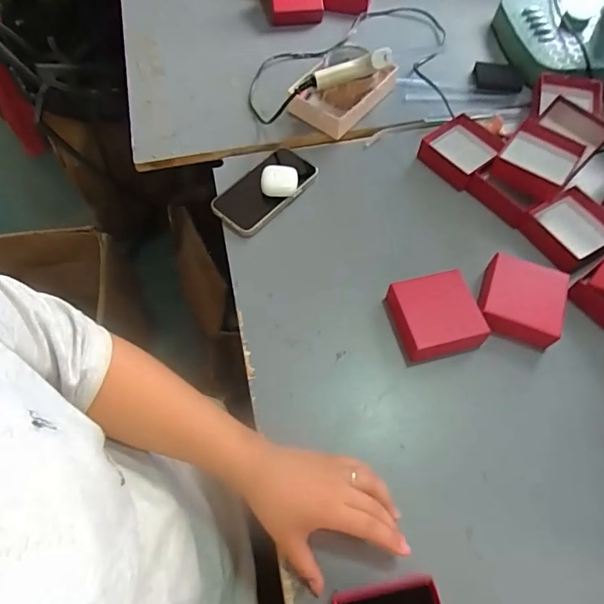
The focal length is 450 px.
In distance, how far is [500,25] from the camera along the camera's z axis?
810 millimetres

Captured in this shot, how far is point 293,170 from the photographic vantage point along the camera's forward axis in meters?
0.610

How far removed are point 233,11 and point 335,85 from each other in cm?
35.9

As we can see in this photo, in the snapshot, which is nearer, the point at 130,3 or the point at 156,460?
the point at 156,460

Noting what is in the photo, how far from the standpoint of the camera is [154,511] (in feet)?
1.288

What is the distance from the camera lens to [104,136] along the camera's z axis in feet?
3.602

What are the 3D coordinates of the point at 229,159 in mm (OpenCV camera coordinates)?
(-107, -210, 666)

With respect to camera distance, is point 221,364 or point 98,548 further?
point 221,364

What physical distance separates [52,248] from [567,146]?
1018 millimetres

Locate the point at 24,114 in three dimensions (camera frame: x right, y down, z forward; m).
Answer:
(-0.939, -0.634, 1.529)

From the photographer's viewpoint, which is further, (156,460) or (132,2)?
(132,2)

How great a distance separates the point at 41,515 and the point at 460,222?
1.936 feet

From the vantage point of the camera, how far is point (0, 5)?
125.5 cm

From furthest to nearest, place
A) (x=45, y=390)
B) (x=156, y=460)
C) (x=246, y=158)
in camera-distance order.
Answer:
1. (x=246, y=158)
2. (x=156, y=460)
3. (x=45, y=390)

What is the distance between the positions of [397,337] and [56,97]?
0.964 meters

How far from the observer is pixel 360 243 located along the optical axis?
685mm

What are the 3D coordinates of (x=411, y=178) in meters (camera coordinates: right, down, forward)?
(0.162, -0.182, 0.666)

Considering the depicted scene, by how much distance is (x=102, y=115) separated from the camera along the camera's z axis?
1.064m

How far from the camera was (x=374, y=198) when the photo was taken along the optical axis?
671 mm

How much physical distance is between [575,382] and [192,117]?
2.118 feet

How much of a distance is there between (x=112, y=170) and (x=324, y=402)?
3.041 feet

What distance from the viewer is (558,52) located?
73.2cm

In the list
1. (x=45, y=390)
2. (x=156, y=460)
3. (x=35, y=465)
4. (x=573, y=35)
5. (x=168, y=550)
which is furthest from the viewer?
(x=573, y=35)
